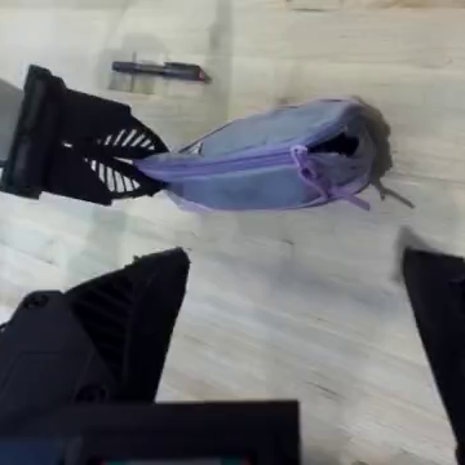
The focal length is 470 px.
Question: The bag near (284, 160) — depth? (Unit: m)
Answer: 0.334 m

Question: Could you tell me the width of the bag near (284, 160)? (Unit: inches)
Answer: 3.0 in

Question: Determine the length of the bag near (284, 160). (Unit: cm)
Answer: 18.7 cm

